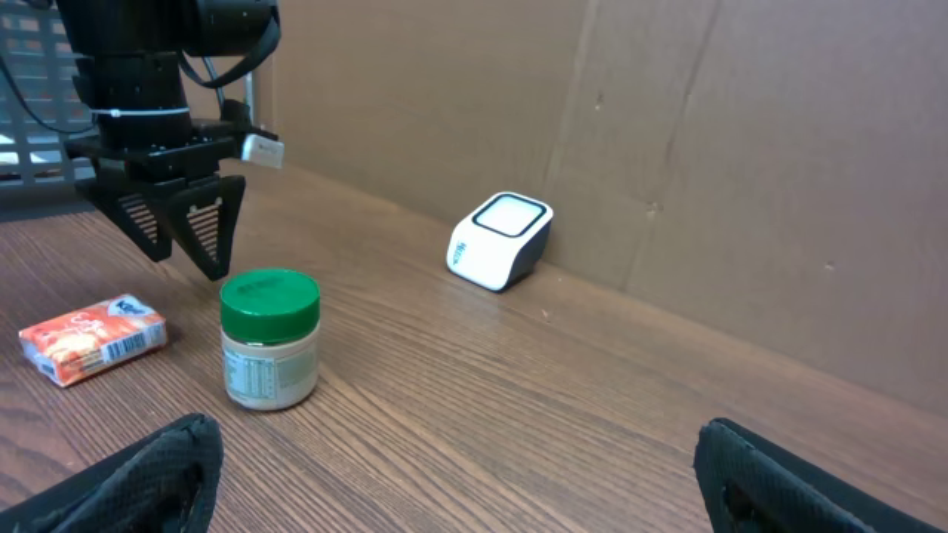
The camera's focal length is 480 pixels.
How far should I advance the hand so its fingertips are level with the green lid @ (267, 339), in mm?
around 196 millimetres

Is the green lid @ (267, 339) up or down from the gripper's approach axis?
down

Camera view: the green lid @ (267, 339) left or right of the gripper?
left

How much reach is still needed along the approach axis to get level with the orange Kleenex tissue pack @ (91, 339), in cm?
around 22.0 centimetres

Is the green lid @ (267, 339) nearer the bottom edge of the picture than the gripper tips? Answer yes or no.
no

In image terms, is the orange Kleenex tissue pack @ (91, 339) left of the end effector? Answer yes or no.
yes

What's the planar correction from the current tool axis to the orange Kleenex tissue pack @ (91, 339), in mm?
left: 278 millimetres; down: 123 millimetres

